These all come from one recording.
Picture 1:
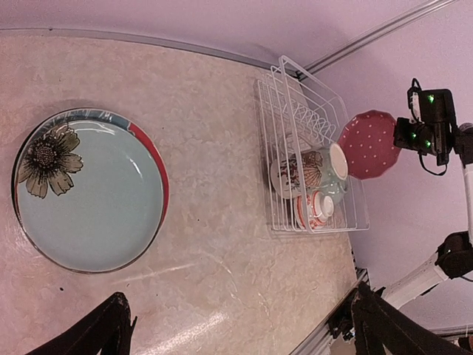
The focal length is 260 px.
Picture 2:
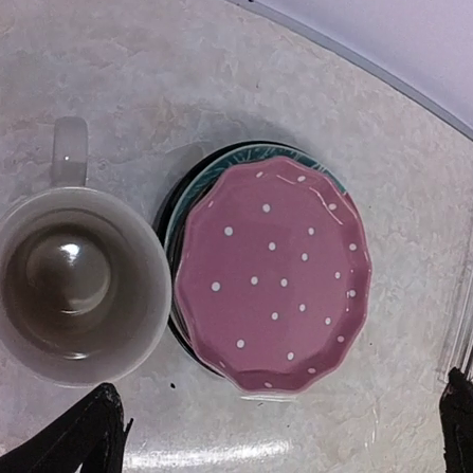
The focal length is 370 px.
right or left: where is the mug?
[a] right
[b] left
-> b
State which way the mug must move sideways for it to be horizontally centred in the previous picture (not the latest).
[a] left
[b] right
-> a
